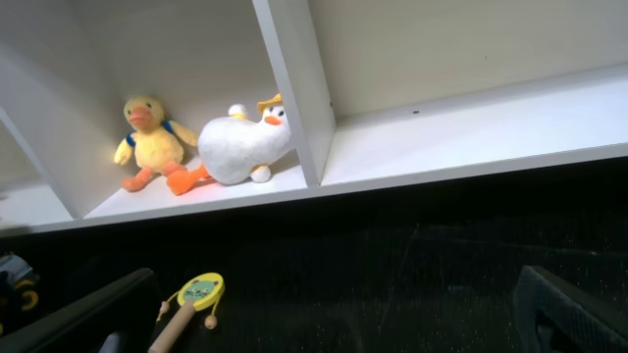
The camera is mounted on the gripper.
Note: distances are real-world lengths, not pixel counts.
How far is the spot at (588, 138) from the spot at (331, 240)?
264 millimetres.
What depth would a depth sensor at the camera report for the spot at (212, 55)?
440 millimetres.
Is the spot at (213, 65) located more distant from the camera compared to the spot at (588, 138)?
Yep.
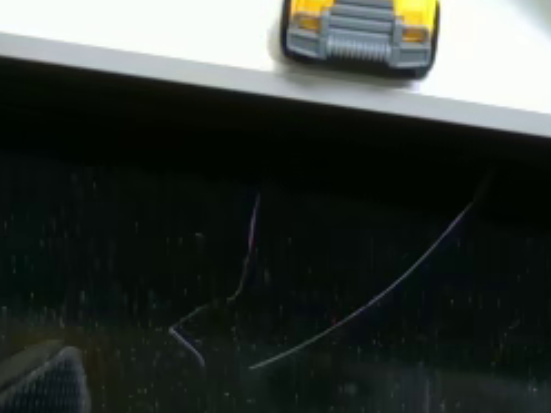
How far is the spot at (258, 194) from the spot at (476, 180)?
124 millimetres.
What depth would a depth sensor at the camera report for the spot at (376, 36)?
263 millimetres.
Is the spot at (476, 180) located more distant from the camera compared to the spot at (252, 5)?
Yep.
